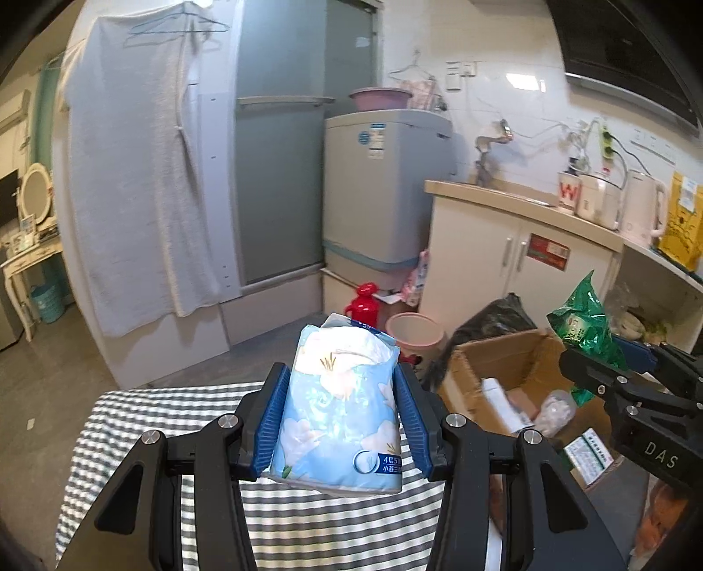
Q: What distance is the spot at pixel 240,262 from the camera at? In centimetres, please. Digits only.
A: 118.0
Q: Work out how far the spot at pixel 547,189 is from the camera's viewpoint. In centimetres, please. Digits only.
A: 86.3
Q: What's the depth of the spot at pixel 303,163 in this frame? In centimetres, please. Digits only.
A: 116.5
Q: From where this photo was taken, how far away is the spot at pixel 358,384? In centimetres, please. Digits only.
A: 10.7
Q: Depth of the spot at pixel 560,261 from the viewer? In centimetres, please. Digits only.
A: 63.1
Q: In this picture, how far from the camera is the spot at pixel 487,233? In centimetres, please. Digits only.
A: 81.5
